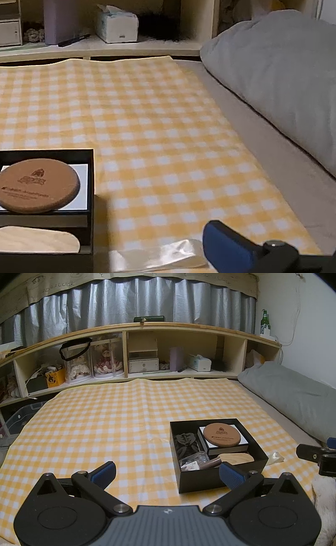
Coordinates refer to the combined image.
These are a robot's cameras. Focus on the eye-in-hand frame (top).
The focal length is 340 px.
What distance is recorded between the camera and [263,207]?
1.442ft

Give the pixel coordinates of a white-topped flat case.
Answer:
[82,183]

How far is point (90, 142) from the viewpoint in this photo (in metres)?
0.530

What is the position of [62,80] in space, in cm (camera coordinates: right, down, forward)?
(-22.4, -12.2, 70.3)

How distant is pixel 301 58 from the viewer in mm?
639

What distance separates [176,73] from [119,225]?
472mm

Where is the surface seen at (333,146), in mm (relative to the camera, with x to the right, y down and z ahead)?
(266, 16, 500)

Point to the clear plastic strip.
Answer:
(157, 254)

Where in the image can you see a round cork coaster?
[36,185]

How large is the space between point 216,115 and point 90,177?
0.331 meters

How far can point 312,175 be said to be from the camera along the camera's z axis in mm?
523

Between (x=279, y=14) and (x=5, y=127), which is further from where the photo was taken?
(x=279, y=14)

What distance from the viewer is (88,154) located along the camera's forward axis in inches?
15.98

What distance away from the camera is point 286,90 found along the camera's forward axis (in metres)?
0.608

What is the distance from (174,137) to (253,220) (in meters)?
0.207

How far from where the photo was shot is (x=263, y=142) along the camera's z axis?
1.940ft

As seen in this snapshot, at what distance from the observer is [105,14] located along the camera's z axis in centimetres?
87.6

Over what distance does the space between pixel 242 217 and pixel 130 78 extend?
43.0 cm

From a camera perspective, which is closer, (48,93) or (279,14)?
(48,93)

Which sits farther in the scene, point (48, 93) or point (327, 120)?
point (48, 93)
